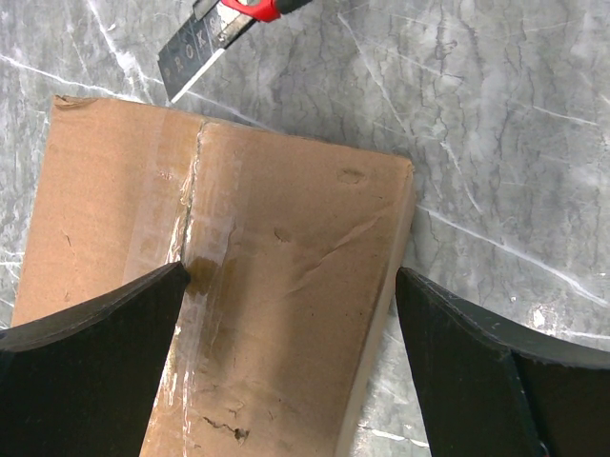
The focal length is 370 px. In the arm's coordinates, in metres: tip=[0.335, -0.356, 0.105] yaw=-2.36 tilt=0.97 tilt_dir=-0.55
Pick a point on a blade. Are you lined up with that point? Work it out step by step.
Blade: at (203, 40)
Going straight down, the gripper lands at: (288, 275)
Error right in the picture ≈ -0.031 m
Error up in the picture ≈ 0.092 m
Picture right, in the arm's axes = (cos(yaw), sin(yaw)) = (cos(-2.36), sin(-2.36)) = (-0.710, -0.704)
Picture up, in the arm's axes = (-sin(yaw), cos(yaw)) = (0.704, -0.710)
Move = error right · picture right + error up · picture up = -0.031 · (-0.710, -0.704) + 0.092 · (0.704, -0.710) = (0.087, -0.043) m
New position = tip + move = (0.335, -0.356) + (0.087, -0.043) = (0.422, -0.399) m
Length of the move = √(0.087² + (-0.043)²) = 0.097 m
Lined up (within 0.02 m)? 0.097 ≥ 0.02, so no
